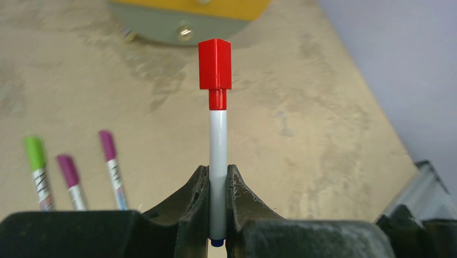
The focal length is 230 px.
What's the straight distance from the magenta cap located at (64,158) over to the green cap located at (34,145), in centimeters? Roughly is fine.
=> 3
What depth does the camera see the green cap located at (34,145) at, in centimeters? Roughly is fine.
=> 27
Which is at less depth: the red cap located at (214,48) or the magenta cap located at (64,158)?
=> red cap
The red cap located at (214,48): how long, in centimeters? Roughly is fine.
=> 3
